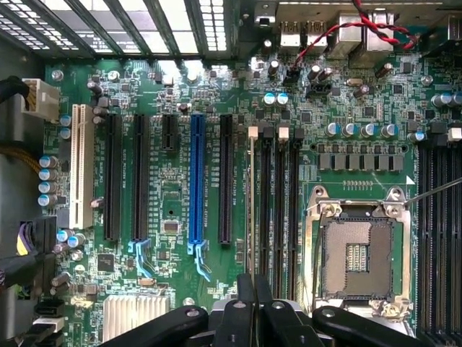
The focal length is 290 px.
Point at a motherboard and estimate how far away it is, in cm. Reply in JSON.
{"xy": [193, 173], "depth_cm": 19.9}
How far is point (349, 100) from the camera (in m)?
0.207
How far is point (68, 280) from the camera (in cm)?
20.6
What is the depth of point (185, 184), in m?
0.207
